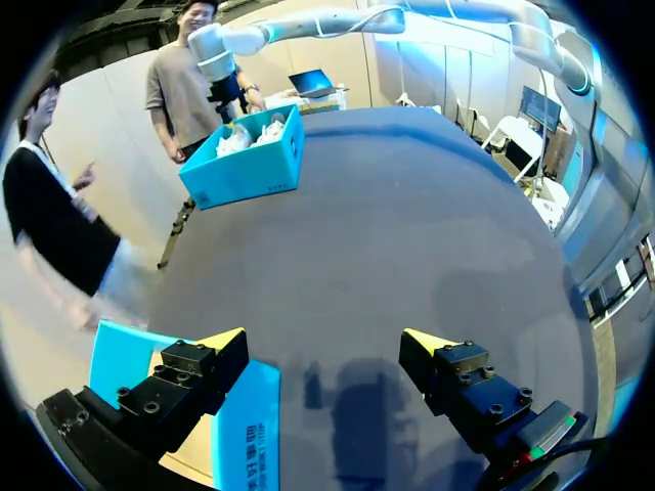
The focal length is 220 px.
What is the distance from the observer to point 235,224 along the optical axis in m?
0.48

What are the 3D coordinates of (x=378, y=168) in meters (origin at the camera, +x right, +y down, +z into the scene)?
(0.138, -0.216, 0.529)

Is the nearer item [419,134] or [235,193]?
[235,193]

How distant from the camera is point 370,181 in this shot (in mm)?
498

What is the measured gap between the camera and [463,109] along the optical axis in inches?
55.44

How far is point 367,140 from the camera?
640 millimetres

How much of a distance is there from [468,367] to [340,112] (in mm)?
1093

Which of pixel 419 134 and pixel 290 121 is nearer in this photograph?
pixel 290 121

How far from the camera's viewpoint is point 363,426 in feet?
0.68

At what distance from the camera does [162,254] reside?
4.978 ft

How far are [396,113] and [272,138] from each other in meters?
0.62

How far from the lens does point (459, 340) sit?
25.3 centimetres

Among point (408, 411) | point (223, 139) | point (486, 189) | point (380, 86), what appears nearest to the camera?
point (408, 411)

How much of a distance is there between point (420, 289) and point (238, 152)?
1.506 ft

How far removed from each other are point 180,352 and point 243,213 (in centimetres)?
48.0

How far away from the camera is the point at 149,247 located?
4.471 feet

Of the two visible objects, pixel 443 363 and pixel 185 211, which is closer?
pixel 443 363

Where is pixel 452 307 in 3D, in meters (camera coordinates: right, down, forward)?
(0.197, 0.088, 0.286)

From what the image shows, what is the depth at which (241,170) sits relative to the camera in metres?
0.47

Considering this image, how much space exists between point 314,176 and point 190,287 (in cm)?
40.6

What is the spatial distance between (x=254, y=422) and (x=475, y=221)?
509mm

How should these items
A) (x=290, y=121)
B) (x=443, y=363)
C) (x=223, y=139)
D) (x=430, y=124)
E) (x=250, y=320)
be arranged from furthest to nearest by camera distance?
(x=430, y=124)
(x=223, y=139)
(x=290, y=121)
(x=250, y=320)
(x=443, y=363)

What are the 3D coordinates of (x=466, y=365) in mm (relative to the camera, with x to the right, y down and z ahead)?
(53, 43, 60)
